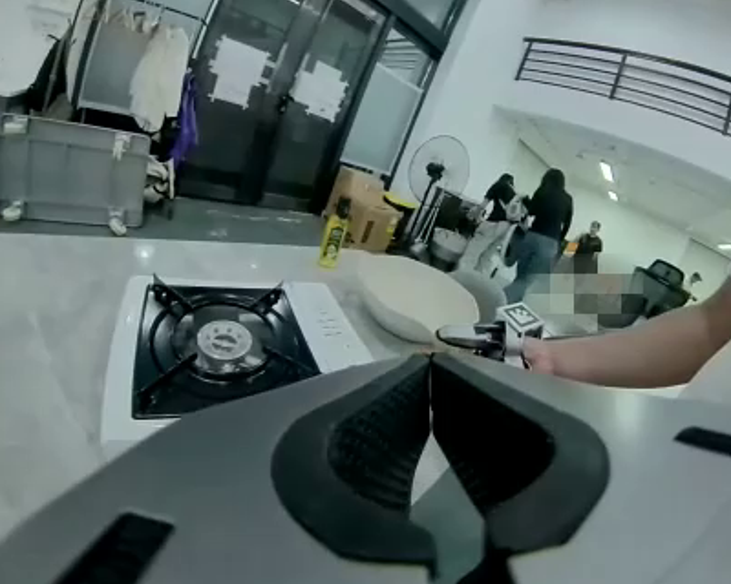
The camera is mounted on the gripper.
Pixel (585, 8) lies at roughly 1.78 m from the camera.
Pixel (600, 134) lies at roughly 2.27 m from the camera.
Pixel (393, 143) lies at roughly 3.25 m from the camera.
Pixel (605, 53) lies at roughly 1.84 m from the camera.
